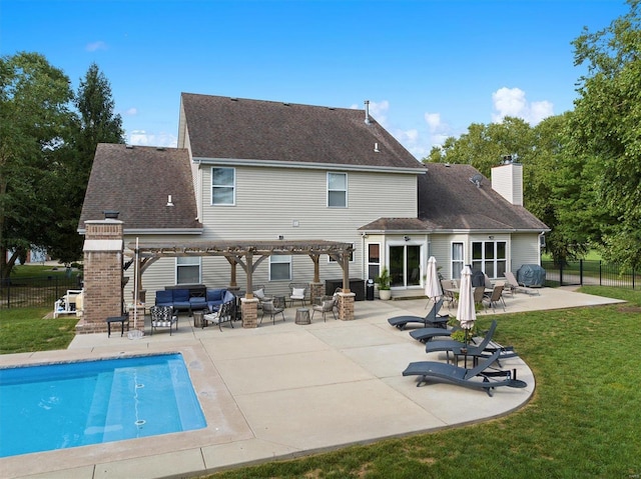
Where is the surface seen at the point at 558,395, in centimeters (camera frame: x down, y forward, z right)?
(282, 804, 430)

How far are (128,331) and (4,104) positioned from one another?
19643 millimetres

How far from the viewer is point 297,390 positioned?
8430 mm

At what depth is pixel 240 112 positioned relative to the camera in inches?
846

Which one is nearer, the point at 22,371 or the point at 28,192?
the point at 22,371

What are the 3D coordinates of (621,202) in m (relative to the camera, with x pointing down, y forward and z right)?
(-1.22, 14.65, 9.91)

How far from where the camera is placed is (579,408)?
24.2 ft

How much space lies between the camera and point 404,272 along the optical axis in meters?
20.1

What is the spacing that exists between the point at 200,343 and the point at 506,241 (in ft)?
52.4

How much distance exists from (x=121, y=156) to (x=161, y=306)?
31.0ft

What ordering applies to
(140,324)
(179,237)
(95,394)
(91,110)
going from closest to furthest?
(95,394) < (140,324) < (179,237) < (91,110)

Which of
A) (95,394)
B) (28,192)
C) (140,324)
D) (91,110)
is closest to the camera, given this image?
(95,394)

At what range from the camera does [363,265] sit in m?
20.4

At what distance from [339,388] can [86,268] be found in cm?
911

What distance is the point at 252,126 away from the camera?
814 inches

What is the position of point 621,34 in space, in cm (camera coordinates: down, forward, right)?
(-714, 1548, 1047)

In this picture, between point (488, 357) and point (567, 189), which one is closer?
point (488, 357)

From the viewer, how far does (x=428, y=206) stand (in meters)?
23.0

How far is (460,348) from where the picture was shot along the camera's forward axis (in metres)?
9.75

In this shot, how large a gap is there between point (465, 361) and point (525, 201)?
104 ft

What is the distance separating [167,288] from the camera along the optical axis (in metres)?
17.1

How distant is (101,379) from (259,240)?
9447 millimetres

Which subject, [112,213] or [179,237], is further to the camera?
[179,237]
